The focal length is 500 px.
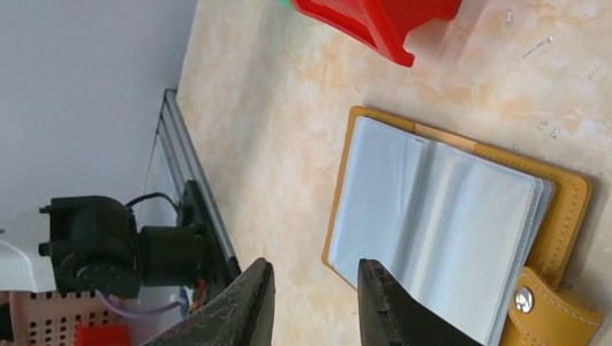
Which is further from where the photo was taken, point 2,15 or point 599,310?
point 2,15

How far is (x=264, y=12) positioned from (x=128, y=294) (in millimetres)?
289

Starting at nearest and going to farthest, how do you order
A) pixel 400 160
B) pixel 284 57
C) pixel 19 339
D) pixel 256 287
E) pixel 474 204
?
pixel 256 287 < pixel 474 204 < pixel 400 160 < pixel 284 57 < pixel 19 339

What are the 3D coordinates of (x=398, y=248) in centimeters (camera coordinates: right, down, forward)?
(4.8, 3.9, 25.4)

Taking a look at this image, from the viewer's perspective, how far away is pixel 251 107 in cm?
46.2

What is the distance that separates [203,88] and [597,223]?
1.628 feet

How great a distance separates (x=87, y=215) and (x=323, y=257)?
256mm

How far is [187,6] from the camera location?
692 millimetres

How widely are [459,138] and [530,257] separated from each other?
0.07 metres

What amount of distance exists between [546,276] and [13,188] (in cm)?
77.4

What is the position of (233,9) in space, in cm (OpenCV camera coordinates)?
(-7.4, -16.7, 52.4)

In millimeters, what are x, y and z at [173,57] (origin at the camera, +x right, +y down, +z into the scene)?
(-187, -164, 726)

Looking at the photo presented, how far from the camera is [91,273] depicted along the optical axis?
442 millimetres

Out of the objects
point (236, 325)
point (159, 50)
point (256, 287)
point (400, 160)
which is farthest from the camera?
point (159, 50)

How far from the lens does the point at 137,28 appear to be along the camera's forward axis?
2.253 ft

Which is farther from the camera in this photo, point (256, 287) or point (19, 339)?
point (19, 339)

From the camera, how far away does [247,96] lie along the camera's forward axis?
475mm

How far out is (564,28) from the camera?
191 mm

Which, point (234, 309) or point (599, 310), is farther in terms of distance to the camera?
point (599, 310)

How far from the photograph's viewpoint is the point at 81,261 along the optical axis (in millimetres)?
439

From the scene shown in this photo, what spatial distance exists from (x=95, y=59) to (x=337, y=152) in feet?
1.61

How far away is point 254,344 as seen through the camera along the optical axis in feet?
0.34

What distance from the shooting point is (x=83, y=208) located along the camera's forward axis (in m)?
0.47
